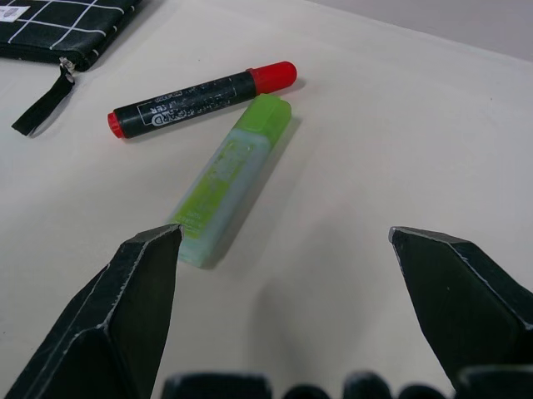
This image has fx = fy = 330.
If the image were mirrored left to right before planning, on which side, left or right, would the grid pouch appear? right
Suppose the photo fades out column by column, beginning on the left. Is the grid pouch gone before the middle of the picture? yes
